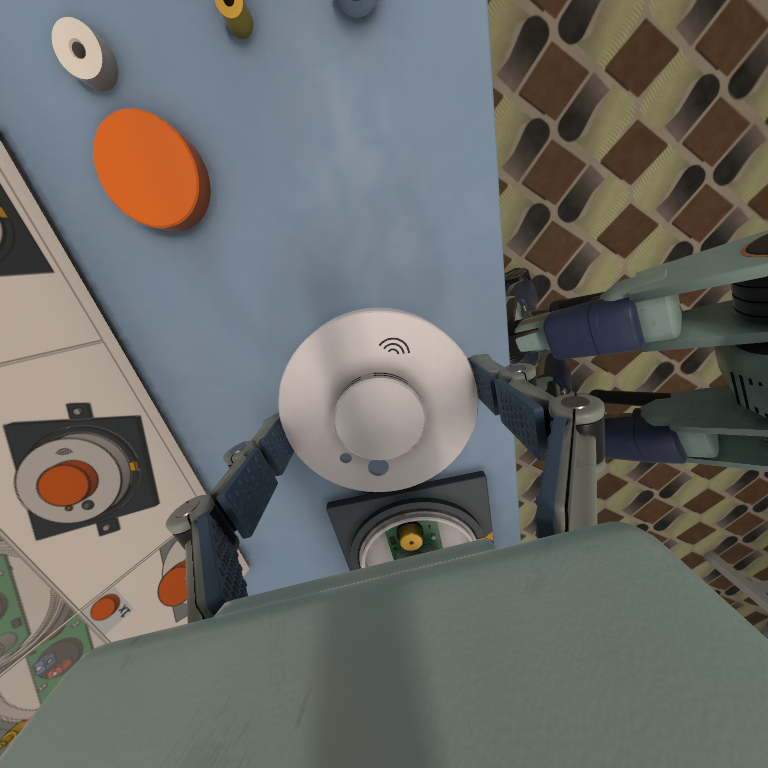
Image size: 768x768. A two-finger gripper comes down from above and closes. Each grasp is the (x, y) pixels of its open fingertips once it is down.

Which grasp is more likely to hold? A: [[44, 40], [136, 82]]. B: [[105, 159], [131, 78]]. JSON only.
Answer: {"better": "A", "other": "slips"}

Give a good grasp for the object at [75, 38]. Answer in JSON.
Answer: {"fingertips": [[79, 103], [105, 13]]}

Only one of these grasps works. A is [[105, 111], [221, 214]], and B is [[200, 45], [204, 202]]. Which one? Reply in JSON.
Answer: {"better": "A", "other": "finger_hits_object"}

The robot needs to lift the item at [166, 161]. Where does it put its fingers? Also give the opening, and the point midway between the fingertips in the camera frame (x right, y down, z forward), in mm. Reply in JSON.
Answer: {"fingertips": [[149, 242], [171, 102]], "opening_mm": 80, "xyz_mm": [-139, -128, 171]}

